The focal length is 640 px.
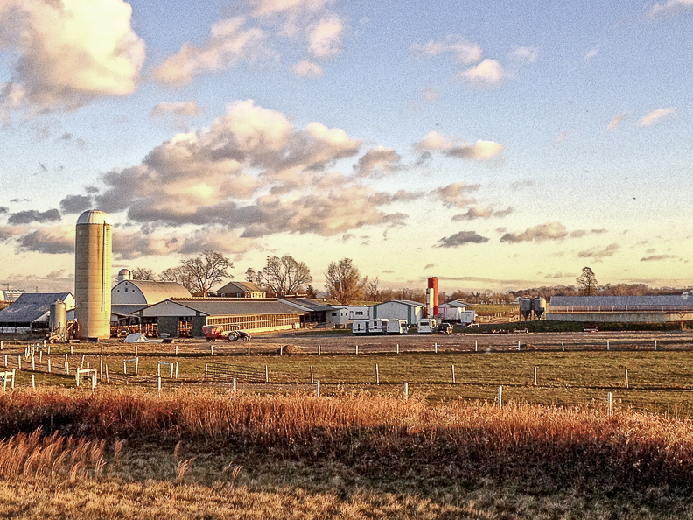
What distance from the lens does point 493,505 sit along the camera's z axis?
10.9 metres

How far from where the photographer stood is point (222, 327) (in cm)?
6581

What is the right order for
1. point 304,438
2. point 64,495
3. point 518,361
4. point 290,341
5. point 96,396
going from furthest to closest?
point 290,341, point 518,361, point 96,396, point 304,438, point 64,495

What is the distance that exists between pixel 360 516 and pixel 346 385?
58.6 feet

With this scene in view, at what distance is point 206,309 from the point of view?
65899mm

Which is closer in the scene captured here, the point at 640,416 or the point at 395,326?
the point at 640,416

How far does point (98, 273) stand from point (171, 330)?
9689 mm

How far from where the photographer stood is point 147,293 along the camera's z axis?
76773 mm

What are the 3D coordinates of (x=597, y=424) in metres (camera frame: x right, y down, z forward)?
(5.35, 3.54, 13.65)

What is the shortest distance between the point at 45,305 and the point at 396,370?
171 feet

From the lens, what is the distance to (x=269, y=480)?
40.4ft

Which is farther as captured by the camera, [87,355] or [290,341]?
[290,341]

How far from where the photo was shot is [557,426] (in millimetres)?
13547

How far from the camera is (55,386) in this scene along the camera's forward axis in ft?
89.0

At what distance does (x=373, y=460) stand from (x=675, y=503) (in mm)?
5604

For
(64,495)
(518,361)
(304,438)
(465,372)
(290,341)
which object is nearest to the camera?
(64,495)

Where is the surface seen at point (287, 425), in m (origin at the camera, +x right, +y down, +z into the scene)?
(-1.40, 3.94, 14.80)

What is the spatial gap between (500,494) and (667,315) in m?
72.6

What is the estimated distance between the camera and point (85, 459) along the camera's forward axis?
13426 mm

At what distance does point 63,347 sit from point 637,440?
49444 millimetres

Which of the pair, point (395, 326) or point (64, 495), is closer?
point (64, 495)

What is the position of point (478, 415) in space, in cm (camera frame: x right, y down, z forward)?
(305, 364, 1474)

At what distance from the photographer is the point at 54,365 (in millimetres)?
37368
